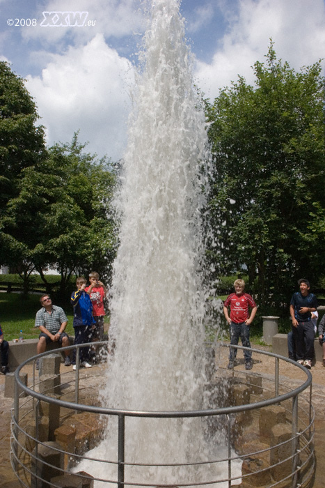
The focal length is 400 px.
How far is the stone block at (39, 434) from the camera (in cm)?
440.2
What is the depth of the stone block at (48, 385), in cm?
557.4
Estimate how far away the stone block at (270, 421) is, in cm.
433.6
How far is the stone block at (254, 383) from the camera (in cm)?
609.4
